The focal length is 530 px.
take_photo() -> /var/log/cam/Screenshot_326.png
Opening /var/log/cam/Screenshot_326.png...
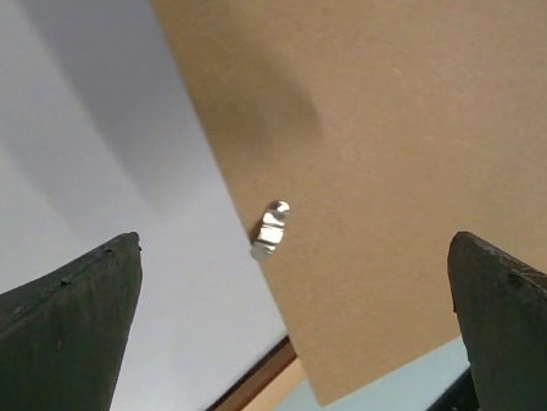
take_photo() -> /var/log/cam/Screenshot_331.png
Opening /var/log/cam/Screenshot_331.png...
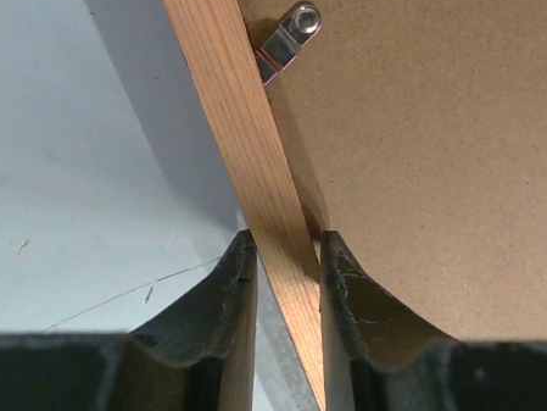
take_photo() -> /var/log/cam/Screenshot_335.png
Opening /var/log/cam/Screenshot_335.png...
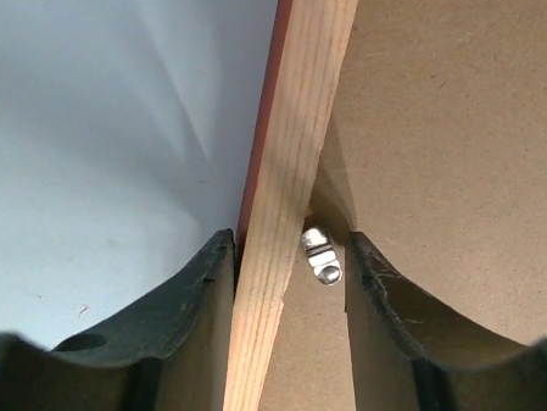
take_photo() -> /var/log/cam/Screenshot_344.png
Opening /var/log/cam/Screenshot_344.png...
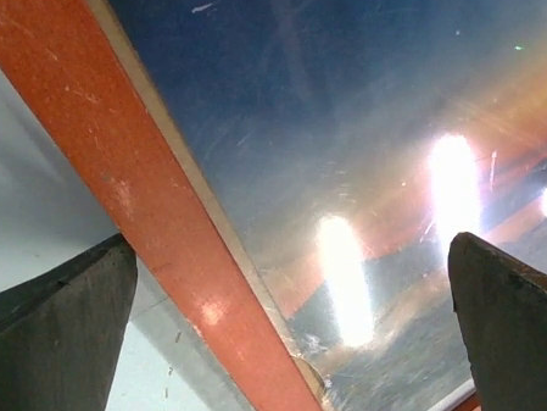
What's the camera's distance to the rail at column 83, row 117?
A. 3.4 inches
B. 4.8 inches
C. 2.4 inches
B
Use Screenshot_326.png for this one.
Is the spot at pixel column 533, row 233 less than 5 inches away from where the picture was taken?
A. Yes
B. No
B
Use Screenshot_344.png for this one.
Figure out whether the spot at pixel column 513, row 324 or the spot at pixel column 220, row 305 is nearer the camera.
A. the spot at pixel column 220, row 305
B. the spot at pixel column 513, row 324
B
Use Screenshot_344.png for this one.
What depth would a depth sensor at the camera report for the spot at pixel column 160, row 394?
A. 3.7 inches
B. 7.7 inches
B
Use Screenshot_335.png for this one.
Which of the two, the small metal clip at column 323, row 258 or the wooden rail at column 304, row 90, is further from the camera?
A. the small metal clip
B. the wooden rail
A
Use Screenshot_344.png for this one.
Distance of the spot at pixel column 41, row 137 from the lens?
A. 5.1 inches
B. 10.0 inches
A
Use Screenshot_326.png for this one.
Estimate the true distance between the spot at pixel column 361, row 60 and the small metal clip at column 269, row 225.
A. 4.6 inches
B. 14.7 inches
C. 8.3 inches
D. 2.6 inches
D
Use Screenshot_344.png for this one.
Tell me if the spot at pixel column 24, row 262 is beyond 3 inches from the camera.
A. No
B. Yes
B
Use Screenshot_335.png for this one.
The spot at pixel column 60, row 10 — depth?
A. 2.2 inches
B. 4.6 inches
B
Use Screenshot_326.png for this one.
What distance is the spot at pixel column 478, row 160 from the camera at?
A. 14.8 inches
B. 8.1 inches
B
